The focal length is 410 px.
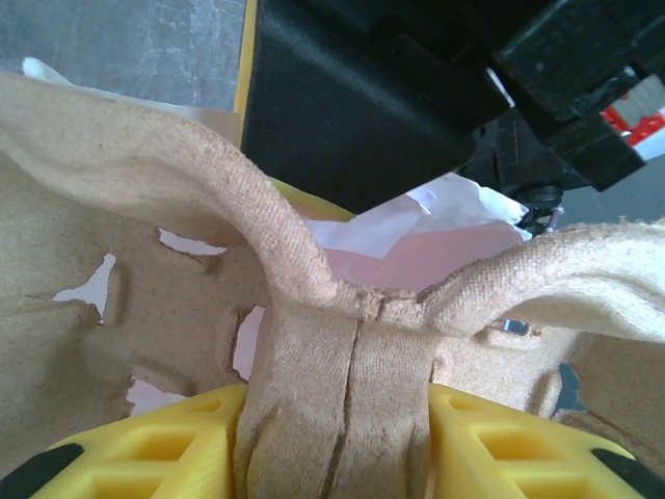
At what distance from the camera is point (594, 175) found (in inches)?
3.01

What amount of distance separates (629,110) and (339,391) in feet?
0.223

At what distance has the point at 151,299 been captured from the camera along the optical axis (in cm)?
10.5

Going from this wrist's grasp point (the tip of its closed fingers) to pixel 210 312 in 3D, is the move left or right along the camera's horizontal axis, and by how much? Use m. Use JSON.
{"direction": "left", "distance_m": 0.030}

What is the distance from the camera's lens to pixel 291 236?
0.211 feet

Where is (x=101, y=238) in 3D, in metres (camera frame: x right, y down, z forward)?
(-0.057, -0.003, 0.101)

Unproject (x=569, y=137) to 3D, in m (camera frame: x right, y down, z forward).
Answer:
(0.041, -0.019, 0.068)

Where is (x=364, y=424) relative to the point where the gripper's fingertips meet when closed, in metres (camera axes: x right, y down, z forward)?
(0.005, -0.007, -0.028)

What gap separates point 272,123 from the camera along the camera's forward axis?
0.276 feet

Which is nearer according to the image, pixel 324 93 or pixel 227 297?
pixel 324 93

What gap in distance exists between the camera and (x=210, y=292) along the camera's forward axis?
101 millimetres

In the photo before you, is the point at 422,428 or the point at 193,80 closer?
the point at 422,428

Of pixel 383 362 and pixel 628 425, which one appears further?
pixel 628 425

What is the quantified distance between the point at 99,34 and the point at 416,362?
44.1 cm

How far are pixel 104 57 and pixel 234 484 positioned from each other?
0.419 m

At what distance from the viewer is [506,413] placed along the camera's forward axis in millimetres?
74

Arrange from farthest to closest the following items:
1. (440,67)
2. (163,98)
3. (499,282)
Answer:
(163,98) → (440,67) → (499,282)

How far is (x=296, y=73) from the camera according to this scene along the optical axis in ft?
0.245

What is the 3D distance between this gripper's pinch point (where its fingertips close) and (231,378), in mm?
30

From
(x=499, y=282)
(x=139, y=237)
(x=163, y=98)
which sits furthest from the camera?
(x=163, y=98)

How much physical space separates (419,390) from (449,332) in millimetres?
12

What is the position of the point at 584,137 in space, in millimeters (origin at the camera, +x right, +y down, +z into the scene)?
(44, -19, 69)

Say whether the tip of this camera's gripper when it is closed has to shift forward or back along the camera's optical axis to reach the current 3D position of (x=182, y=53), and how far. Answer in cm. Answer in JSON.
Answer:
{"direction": "forward", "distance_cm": 30.0}

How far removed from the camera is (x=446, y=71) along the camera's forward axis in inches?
3.23

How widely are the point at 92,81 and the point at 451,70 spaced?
39.4 cm

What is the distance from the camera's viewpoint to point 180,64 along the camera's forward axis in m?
0.392
